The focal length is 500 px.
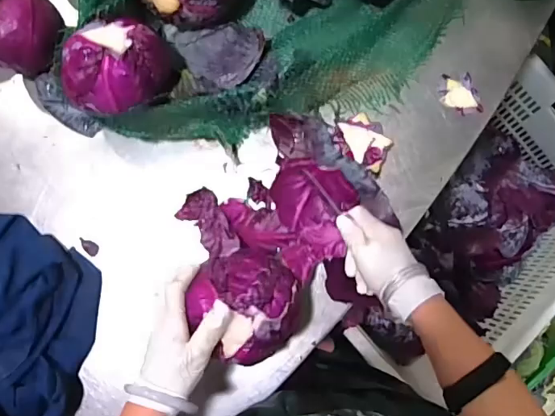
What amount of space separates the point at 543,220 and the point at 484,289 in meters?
0.21

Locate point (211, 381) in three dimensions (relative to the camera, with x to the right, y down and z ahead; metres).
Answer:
(-0.073, 0.202, 0.549)

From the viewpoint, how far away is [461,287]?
0.92 m

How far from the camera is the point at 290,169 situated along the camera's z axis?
53.8cm

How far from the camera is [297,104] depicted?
0.56m

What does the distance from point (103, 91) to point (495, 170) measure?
820 millimetres

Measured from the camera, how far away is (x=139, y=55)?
498 millimetres

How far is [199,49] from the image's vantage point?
596mm

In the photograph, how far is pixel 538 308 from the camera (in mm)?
782

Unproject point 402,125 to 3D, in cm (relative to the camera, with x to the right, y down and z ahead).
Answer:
(15.3, -9.7, 58.5)

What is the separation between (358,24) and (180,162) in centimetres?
27.6

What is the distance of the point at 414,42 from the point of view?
59.3 centimetres

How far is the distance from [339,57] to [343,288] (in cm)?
26.9

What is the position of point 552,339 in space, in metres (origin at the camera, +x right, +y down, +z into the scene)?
(0.654, 0.321, 1.015)

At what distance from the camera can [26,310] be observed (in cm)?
53.8

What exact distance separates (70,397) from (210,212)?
282 mm

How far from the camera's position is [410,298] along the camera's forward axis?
463 millimetres
